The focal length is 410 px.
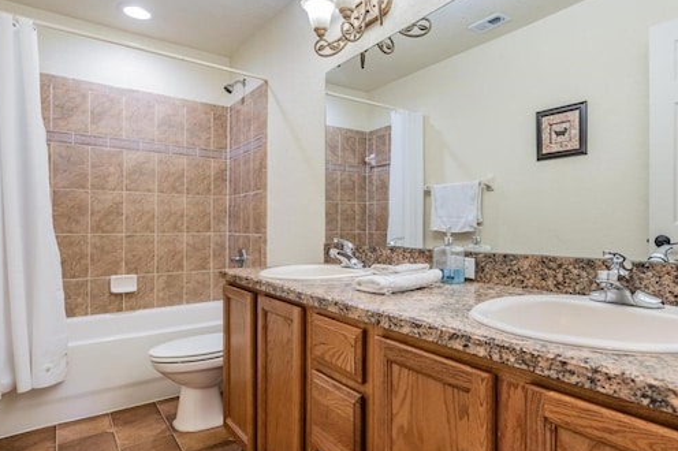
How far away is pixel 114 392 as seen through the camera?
244 cm

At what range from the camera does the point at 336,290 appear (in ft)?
4.20

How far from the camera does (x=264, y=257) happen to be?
8.50 ft

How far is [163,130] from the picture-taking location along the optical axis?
3020 mm

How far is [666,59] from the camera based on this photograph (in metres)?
0.95

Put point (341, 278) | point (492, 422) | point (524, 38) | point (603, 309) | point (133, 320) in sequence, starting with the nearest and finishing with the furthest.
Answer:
1. point (492, 422)
2. point (603, 309)
3. point (524, 38)
4. point (341, 278)
5. point (133, 320)

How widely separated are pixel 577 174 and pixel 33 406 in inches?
107

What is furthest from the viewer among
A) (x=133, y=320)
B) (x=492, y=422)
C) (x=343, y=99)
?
(x=133, y=320)

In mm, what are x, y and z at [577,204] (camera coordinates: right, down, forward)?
(692, -61, 1137)

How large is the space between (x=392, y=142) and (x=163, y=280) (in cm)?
202

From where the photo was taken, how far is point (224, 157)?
3.27 meters

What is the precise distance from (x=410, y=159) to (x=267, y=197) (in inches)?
45.2

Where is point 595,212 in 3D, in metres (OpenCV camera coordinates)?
(0.72, -0.04, 1.09)

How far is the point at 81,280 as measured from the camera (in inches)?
108

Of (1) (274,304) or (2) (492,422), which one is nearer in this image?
(2) (492,422)

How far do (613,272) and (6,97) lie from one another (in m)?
2.59

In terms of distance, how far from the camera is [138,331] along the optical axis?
9.21 ft

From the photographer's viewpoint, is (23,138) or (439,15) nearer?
(439,15)

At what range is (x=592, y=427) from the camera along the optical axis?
56 centimetres

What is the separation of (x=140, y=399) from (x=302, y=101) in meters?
1.98

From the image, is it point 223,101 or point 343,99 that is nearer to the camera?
point 343,99

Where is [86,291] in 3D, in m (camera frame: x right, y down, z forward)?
(-1.59, 0.42, 2.75)

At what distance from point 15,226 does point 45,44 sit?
1.29 metres
